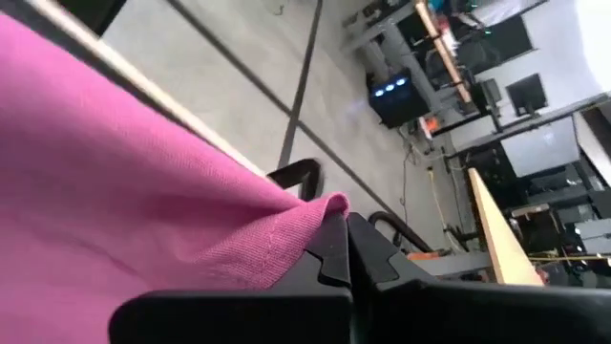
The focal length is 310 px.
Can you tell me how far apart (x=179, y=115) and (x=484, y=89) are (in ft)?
12.379

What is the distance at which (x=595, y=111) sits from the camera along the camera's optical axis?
11.430ft

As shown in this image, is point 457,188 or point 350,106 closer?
point 350,106

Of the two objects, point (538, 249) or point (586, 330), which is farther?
point (538, 249)

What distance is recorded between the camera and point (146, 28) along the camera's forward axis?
49.28 inches

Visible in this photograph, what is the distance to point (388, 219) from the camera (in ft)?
7.955

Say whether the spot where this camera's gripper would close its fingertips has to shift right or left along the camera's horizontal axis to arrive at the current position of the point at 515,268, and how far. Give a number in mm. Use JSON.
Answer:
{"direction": "right", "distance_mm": 930}

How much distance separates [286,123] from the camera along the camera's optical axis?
71.18 inches

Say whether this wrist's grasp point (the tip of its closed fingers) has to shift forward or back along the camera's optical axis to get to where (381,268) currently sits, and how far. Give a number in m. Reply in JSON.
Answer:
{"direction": "back", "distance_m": 0.044}

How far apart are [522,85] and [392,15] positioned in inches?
73.76

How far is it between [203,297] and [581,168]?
181.47 inches

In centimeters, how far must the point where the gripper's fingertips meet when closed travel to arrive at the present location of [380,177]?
258.0

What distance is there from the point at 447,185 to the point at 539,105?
138.2 cm

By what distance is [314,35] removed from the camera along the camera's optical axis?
8.342ft

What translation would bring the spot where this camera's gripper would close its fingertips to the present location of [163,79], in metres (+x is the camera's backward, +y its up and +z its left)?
(-1.124, 0.397, 0.600)

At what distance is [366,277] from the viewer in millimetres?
67

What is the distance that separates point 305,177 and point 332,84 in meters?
2.252

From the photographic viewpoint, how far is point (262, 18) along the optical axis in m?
1.986

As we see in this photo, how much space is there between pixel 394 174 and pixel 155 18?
2272mm

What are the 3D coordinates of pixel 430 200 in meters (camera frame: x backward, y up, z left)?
(-3.490, -0.301, -1.367)

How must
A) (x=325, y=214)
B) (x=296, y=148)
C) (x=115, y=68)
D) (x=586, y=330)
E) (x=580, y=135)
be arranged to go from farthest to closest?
(x=580, y=135) → (x=296, y=148) → (x=115, y=68) → (x=325, y=214) → (x=586, y=330)

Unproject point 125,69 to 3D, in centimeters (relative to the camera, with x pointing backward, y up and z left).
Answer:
(-24.1, 8.3, 14.6)

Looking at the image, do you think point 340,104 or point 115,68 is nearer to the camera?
point 115,68

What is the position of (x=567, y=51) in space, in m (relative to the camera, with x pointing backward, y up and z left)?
(-3.311, 1.332, -2.802)

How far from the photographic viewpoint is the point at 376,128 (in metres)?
2.930

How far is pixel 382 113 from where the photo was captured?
120.96 inches

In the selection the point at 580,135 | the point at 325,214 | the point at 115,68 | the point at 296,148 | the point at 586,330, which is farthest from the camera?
the point at 580,135
